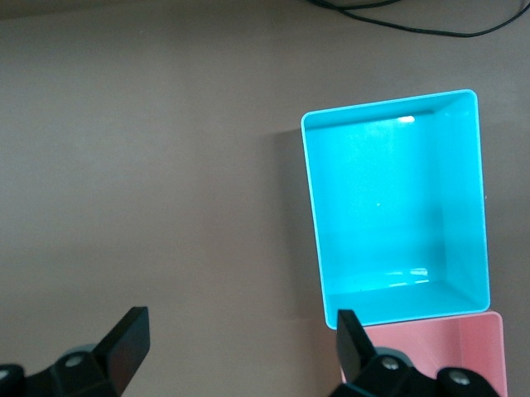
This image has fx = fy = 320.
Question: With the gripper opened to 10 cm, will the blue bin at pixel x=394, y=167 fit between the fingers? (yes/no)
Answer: no

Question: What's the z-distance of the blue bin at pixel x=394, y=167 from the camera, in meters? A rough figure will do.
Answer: 0.54 m, roughly.

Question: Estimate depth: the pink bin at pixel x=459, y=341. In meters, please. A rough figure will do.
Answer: 0.58 m from the camera.

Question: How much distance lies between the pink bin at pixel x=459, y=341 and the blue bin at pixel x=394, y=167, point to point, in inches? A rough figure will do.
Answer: My estimate is 13 in.

